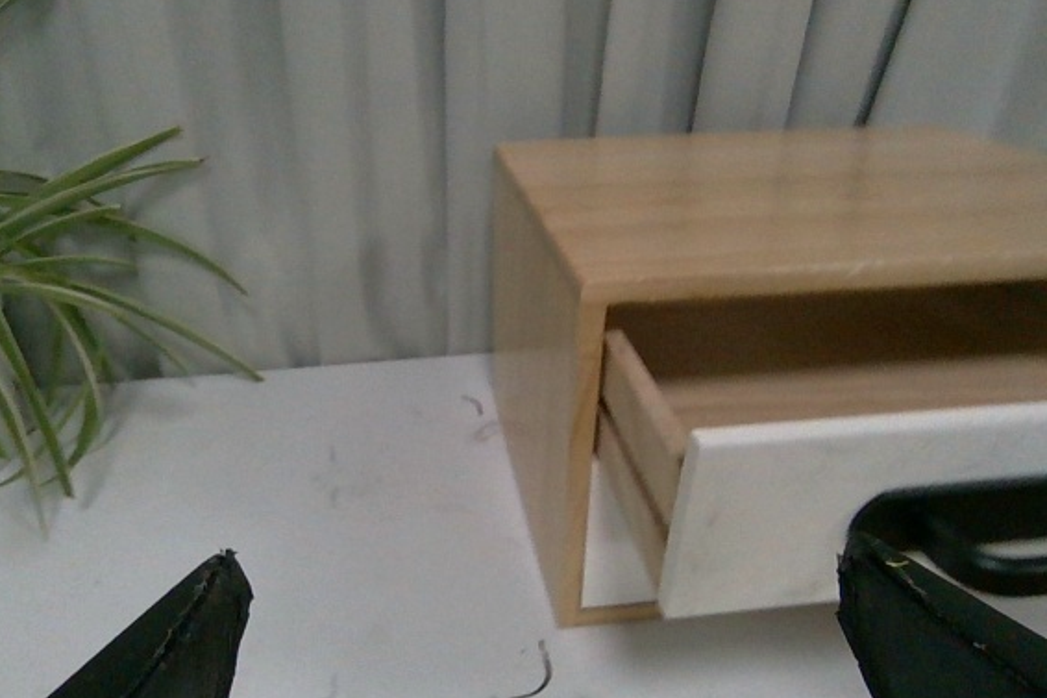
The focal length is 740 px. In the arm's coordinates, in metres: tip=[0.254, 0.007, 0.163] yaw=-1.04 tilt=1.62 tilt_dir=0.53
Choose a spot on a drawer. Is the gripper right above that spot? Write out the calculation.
Drawer: pixel (770, 508)
Spot straight below the gripper: below the image
Error right in the image ≈ 0.097 m
Error up in the image ≈ 0.112 m
Image right, in the arm's axes = (cos(yaw), sin(yaw)) = (cos(-1.04), sin(-1.04)) = (0.506, -0.862)
Image up, in the arm's axes = (-sin(yaw), cos(yaw)) = (0.862, 0.506)
Move = error right × image right + error up × image up = 0.097 × (0.506, -0.862) + 0.112 × (0.862, 0.506) = (0.146, -0.027) m
Goal = tip + move = (0.254, 0.007) + (0.146, -0.027) = (0.400, -0.020) m
Length of the move = √(0.146² + (-0.027)²) = 0.148 m
Lined up (within 0.02 m)? 0.148 ≥ 0.02, so no
